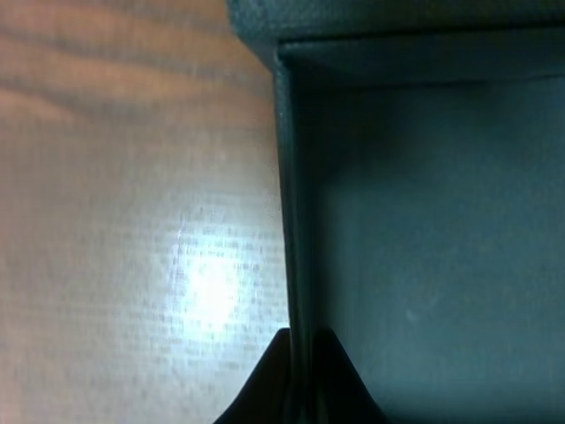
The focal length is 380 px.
1. What is the direct line distance between the spot at pixel column 62, row 230 and the spot at pixel column 451, row 132? Measure in metres. Format: JSON
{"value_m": 0.145}
2. How far off is the spot at pixel column 564, row 201 from the spot at pixel column 429, row 331? Measure in metres. Format: JSON
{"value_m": 0.067}
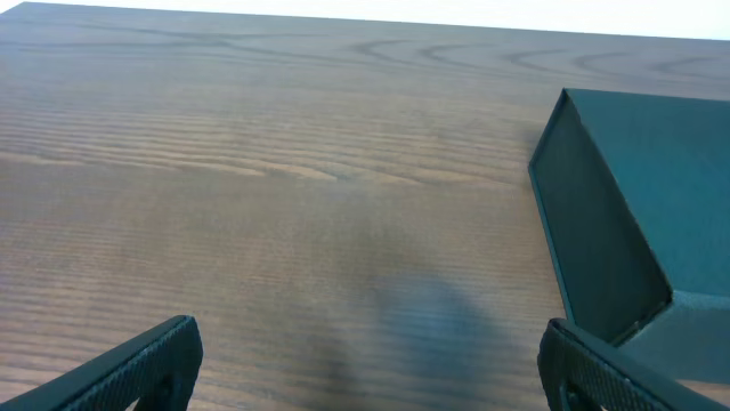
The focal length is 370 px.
3. What is the direct line distance between the spot at pixel column 532, row 297 and the spot at pixel column 200, row 257? Measure in metres. Format: JSON
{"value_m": 0.234}
4. How far off is the spot at pixel column 468, row 220 from the spot at pixel column 84, row 383? Measure in metres. Format: JSON
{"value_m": 0.267}
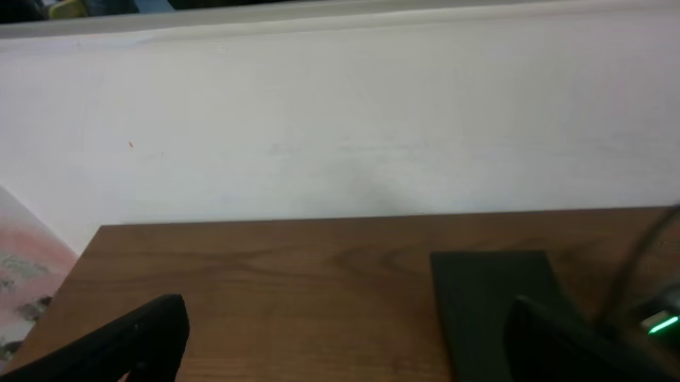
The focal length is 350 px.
5. What is the direct line distance between the spot at pixel column 240, row 128 and the spot at pixel column 130, row 214? Measure in metres. Format: JSON
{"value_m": 0.371}
6. How far off is the spot at pixel column 482, row 86 from the spot at pixel column 120, row 224? Measure in metres. Format: JSON
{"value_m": 0.807}
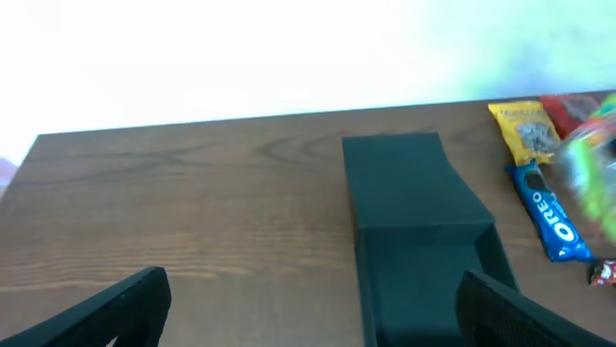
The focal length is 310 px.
7. What is the direct line distance between the spot at pixel column 499, row 195 and the spot at pixel column 312, row 21? Measure in metres. Format: JSON
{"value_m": 0.467}
8. How far off is the spot at pixel column 173, row 263 from the spot at pixel column 11, row 223? Measure in metres. Format: JSON
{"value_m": 0.340}
